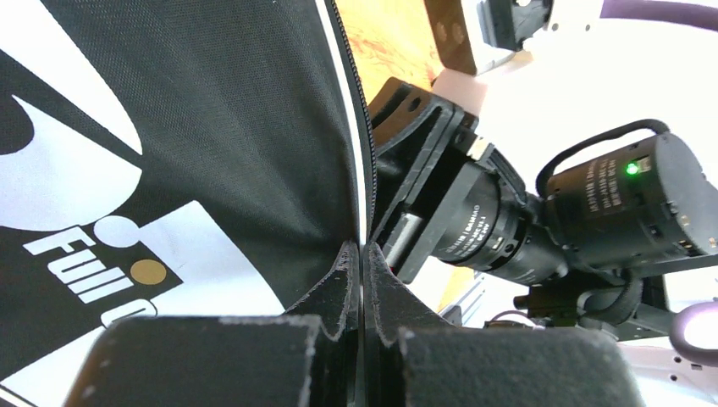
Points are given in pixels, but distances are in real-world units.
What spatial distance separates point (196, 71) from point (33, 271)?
0.112 metres

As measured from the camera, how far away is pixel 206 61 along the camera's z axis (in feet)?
0.394

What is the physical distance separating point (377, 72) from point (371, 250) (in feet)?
1.170

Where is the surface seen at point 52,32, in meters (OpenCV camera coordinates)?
(-0.097, -0.054, 0.112)

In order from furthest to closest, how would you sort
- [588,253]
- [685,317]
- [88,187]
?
[685,317]
[588,253]
[88,187]

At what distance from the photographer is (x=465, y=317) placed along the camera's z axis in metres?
0.700

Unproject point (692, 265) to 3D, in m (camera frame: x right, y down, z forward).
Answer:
(0.160, 0.029, 0.177)

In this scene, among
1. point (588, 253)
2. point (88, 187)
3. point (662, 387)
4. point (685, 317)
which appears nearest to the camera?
point (88, 187)

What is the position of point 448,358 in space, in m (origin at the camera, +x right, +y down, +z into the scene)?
(0.007, 0.013, 0.032)

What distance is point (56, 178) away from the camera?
138mm

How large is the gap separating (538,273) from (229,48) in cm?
19.6

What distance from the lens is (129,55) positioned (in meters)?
0.117

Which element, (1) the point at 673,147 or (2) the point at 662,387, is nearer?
(1) the point at 673,147

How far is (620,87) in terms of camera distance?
66.5 centimetres

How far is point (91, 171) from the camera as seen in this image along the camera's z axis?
0.451 ft

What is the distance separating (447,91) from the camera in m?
0.189

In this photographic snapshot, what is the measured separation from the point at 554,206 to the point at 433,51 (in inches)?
19.40

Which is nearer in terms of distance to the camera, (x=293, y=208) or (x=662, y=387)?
(x=293, y=208)

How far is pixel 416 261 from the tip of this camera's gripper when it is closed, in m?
0.034

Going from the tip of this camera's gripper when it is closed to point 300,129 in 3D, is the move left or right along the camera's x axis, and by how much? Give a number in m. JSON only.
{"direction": "left", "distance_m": 0.023}

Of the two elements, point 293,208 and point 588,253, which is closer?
point 293,208

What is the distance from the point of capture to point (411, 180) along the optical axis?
0.531 ft

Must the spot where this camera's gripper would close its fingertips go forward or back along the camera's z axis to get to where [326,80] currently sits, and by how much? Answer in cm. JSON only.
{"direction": "back", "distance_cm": 2.2}

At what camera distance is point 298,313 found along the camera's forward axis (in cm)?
8.1

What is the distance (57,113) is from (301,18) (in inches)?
3.57

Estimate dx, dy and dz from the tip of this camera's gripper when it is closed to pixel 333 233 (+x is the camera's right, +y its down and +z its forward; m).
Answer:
(-0.012, -0.006, 0.007)

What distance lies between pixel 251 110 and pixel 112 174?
0.061m
